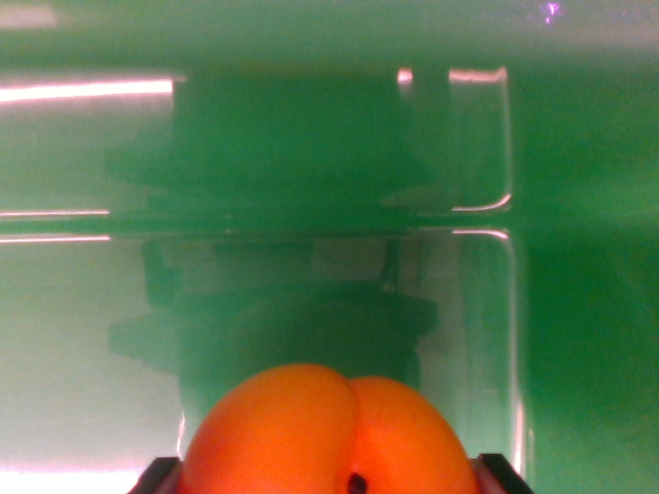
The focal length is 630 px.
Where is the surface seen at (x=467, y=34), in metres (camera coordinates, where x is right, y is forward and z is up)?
(0.037, 0.175, 0.061)

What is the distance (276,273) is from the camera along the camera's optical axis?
6.97 inches

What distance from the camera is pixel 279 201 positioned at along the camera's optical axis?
17.5 centimetres

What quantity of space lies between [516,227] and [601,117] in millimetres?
39

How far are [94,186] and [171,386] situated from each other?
0.059m

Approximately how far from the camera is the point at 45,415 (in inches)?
6.89

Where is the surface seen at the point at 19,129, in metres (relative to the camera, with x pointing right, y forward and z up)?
(-0.082, 0.166, 0.033)

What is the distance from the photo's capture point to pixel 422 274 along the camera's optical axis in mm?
181

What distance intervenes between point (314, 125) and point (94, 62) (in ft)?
0.195

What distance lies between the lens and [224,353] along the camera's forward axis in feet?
0.584

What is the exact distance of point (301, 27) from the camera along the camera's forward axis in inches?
6.69

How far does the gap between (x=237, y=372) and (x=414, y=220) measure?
0.217 ft

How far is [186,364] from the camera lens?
0.582 ft

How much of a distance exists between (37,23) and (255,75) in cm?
5.7

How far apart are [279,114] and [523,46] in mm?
71

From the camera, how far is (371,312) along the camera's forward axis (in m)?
0.181

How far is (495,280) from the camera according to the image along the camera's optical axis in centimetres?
18.3

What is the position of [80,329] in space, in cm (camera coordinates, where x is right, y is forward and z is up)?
(-6.9, 17.3, -2.1)

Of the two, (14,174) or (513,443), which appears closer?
(14,174)
